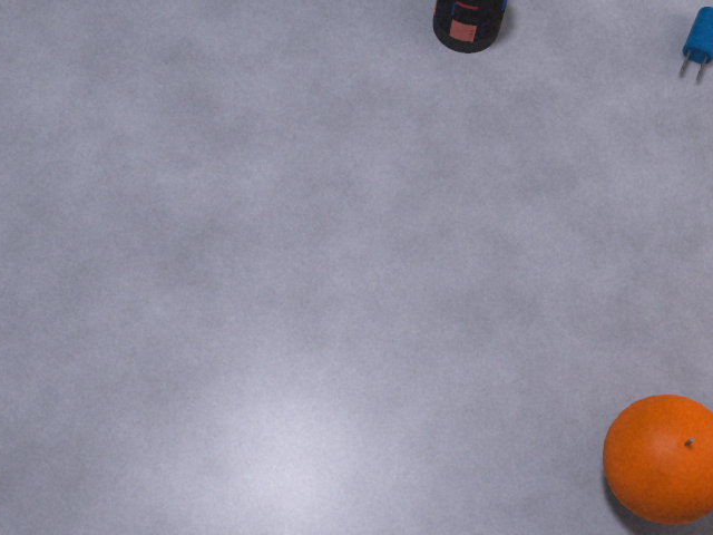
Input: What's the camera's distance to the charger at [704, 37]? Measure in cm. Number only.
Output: 79.8
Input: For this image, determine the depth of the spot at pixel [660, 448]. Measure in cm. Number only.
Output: 62.4
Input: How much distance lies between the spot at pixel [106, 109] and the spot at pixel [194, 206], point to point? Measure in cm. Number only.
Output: 9.9
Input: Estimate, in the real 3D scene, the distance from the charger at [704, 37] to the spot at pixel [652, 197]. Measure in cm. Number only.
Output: 13.2
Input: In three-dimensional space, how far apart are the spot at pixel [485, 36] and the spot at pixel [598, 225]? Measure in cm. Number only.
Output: 16.1
